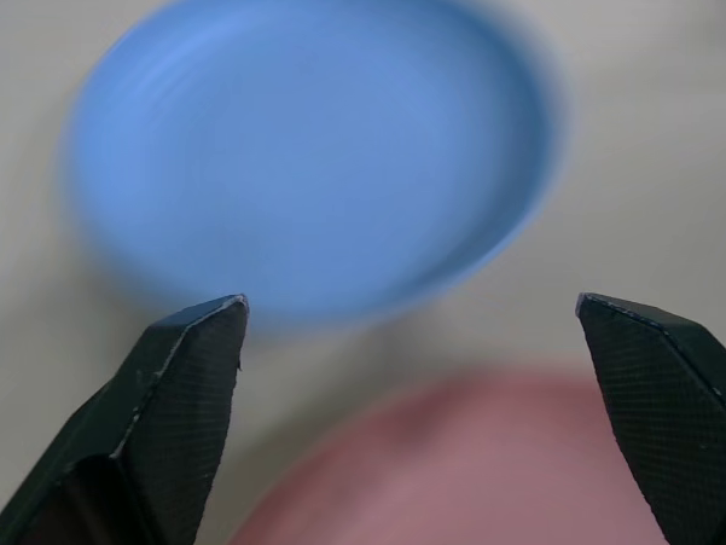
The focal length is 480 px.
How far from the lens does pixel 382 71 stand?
219mm

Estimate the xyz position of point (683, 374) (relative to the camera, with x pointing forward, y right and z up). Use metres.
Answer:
(0.068, 0.047, -0.015)

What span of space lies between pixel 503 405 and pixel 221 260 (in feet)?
0.349

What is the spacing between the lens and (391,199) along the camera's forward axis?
0.600ft

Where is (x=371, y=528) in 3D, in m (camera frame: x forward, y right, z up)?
(0.129, 0.002, -0.069)

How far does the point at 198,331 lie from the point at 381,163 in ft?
0.431

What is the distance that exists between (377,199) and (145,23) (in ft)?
0.449

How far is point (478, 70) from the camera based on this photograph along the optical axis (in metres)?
0.206

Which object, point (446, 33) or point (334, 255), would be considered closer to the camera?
point (334, 255)

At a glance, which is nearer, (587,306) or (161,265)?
(587,306)

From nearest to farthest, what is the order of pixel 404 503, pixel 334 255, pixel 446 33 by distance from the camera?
pixel 404 503
pixel 334 255
pixel 446 33

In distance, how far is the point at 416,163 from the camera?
19.1 cm

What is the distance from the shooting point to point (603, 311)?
0.303 feet

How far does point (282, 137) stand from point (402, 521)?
15.3cm

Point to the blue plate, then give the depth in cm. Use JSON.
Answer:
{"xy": [309, 146], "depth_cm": 20.1}

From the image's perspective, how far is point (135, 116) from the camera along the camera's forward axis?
20.5cm

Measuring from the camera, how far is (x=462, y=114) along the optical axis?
0.656 feet

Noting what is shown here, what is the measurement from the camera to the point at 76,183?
7.04 inches
